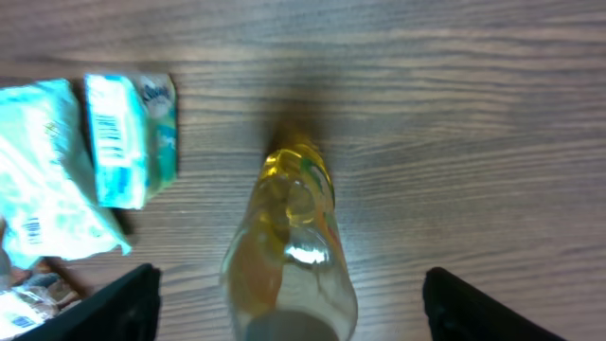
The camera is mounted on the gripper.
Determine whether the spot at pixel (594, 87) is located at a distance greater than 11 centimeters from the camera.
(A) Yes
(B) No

(A)

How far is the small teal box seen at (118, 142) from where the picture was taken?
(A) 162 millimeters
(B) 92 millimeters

(A)

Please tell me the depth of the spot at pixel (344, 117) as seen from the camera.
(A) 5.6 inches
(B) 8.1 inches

(B)

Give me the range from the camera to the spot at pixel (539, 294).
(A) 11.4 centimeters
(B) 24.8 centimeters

(B)

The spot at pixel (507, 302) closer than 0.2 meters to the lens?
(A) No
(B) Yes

(A)

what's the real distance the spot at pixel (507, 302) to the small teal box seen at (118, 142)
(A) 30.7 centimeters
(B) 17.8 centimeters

(A)

